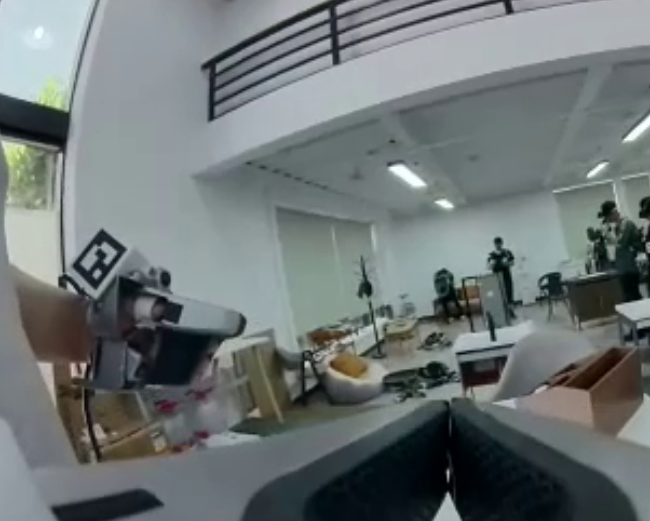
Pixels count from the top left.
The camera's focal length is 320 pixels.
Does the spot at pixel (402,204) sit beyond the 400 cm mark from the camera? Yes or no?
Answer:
yes
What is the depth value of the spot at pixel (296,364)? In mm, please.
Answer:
Looks like 3821 mm.
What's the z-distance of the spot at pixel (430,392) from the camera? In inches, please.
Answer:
130 in.
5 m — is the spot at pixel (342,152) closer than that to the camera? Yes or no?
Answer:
yes
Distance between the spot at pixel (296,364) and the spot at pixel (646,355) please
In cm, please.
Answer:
It's about 345 cm.
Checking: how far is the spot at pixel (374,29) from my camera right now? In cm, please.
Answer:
It's 250 cm away.
